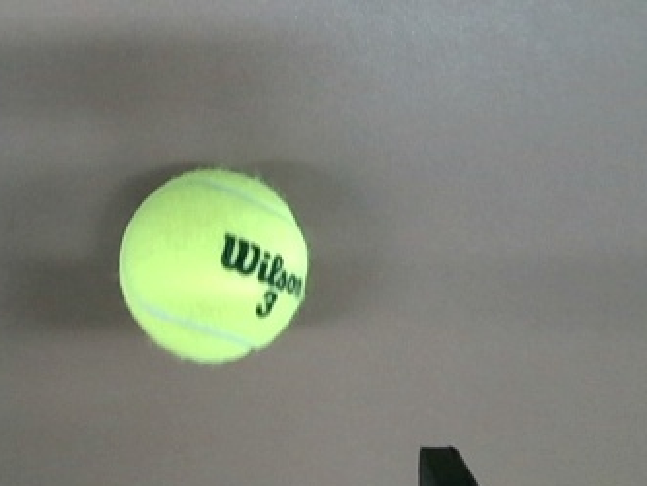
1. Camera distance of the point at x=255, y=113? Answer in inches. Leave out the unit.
11.4
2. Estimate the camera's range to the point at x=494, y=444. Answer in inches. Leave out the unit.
13.2
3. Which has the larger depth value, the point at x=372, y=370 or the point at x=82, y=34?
point at x=372, y=370
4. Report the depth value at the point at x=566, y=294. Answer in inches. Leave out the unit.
12.6
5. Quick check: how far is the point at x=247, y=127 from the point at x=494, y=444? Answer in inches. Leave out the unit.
6.7
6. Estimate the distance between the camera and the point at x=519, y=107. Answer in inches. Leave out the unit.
11.7
